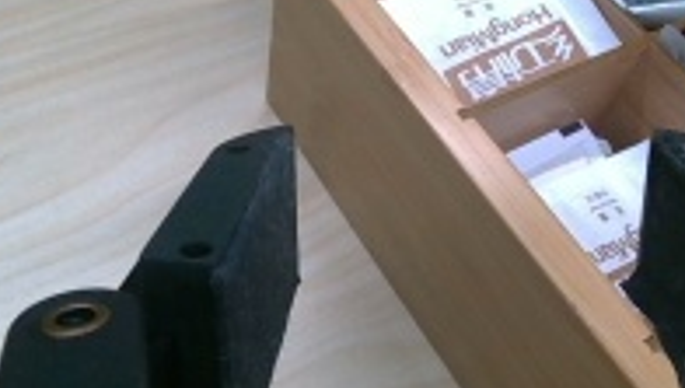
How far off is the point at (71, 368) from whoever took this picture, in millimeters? 66 millimeters
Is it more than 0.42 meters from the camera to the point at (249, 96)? No
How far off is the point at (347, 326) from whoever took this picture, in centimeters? 23.3 centimeters
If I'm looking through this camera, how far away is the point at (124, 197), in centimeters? 25.0 centimeters
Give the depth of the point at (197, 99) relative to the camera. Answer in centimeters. 27.7 centimeters
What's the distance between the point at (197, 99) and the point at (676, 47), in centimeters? 16.3 centimeters
